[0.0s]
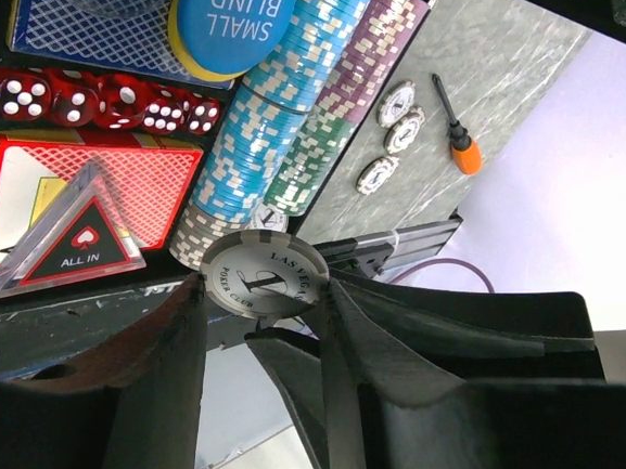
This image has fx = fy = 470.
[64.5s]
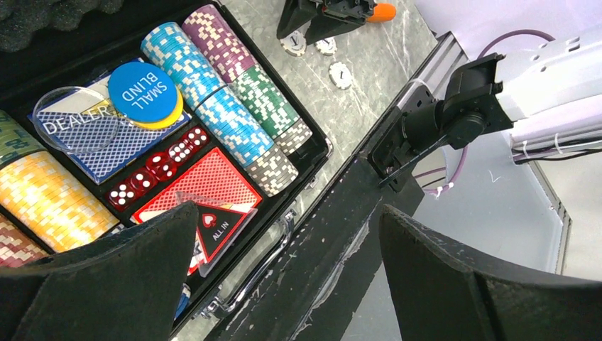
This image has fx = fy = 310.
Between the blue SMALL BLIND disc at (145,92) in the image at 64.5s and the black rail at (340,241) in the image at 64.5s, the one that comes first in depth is the blue SMALL BLIND disc.
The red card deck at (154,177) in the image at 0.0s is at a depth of 22cm.
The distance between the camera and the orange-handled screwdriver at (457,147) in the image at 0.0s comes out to 47cm.
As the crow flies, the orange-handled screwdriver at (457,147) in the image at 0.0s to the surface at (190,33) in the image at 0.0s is 36cm.
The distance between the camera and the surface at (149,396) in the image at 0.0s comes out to 7cm.
